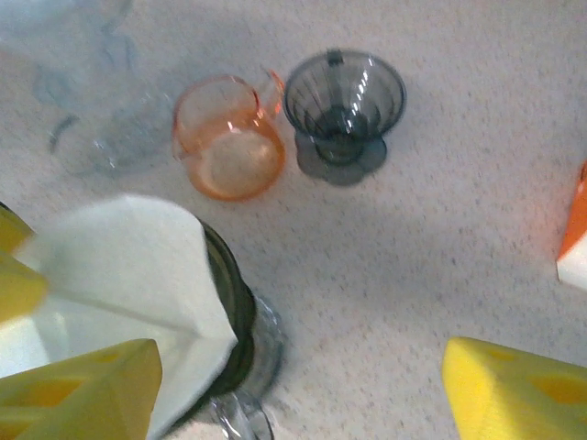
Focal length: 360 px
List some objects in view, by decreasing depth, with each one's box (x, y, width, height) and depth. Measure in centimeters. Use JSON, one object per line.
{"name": "clear glass pitcher", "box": [0, 0, 172, 172], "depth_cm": 46.2}
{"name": "clear glass mug", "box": [172, 71, 113, 130], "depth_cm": 39.7}
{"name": "dark glass bowl", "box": [284, 49, 122, 137], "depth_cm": 35.5}
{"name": "white paper filter", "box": [0, 195, 237, 243], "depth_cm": 17.4}

